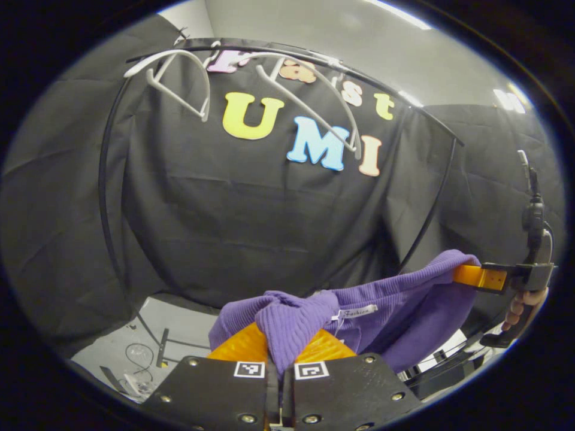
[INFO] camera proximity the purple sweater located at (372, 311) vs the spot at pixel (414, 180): the purple sweater located at (372, 311)
